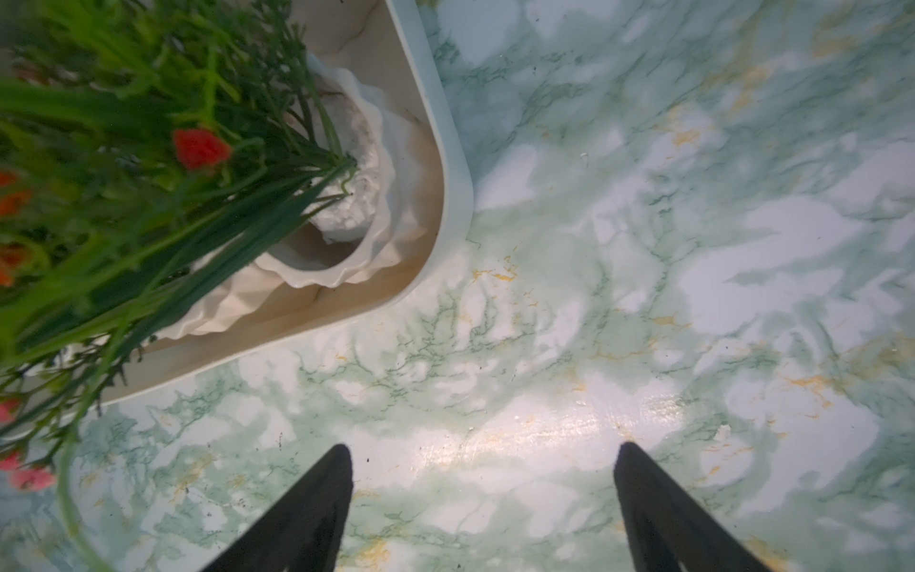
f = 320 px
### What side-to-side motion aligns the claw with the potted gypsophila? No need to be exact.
Left 3 inches

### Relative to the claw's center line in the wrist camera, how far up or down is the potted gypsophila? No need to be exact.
Up 3 inches

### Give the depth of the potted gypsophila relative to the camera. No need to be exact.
About 3 inches

